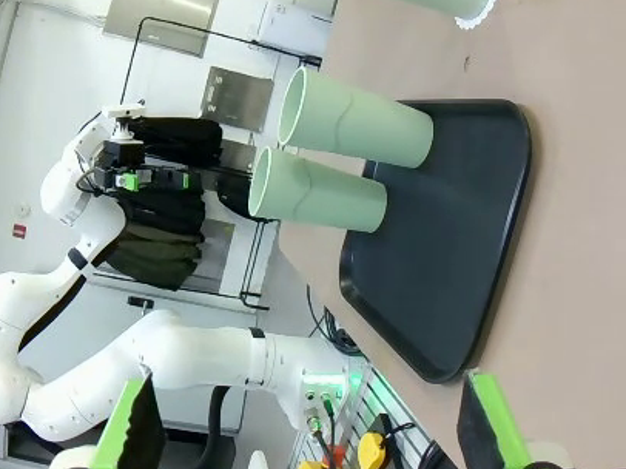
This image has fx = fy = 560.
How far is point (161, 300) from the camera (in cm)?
446.9
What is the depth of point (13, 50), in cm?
389.7
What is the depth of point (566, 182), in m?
0.389
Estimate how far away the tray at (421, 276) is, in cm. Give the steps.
Actual size ~ 26.6 cm
Edge pixels: (399, 353), (465, 101)
Apparent size = sqrt((465 - 399)**2 + (353 - 101)**2) = 260 px
Depth = focal length * actual size / apparent size = 560 * 26.6 / 260 = 57.3 cm
